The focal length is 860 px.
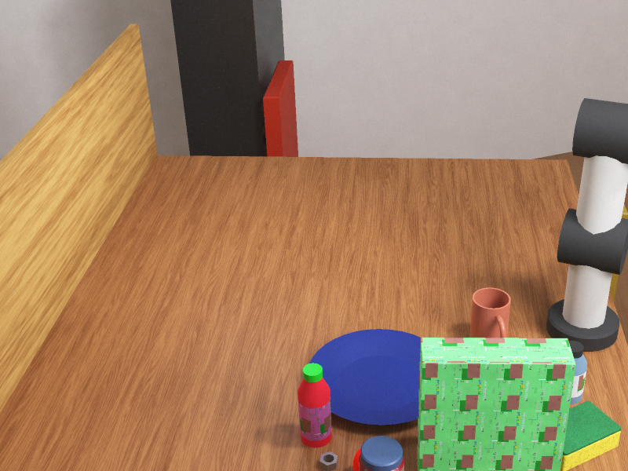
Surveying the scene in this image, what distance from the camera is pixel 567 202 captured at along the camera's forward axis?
2018 millimetres

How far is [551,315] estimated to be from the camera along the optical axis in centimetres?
158.9

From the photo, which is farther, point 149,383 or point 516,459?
point 149,383

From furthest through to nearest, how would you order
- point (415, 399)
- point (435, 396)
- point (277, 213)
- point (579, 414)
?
point (277, 213)
point (415, 399)
point (579, 414)
point (435, 396)

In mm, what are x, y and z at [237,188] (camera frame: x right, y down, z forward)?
(-190, -118, 2150)

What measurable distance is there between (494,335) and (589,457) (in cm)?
29.2

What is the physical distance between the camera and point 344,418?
4.573ft

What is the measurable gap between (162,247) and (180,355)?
394 mm

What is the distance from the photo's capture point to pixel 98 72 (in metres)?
1.896

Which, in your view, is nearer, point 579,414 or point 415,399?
point 579,414

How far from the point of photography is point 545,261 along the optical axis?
1.810 m

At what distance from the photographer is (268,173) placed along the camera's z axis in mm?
2211

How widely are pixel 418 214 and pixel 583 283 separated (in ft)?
1.831

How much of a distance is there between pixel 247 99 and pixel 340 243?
2.927 feet

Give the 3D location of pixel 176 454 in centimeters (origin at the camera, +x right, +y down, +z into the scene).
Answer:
(-21.9, 34.8, 137.1)

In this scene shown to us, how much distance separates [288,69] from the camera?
2.779 meters

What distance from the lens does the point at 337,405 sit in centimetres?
143.4
